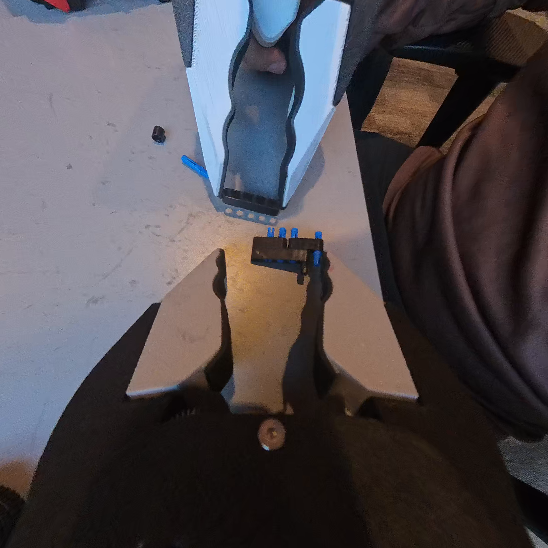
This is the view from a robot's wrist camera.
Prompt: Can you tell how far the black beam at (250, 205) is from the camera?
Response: 15.4 centimetres.

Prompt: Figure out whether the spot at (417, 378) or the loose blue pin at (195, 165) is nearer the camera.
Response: The spot at (417, 378).

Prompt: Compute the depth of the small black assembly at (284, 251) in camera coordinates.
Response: 15.2 centimetres.

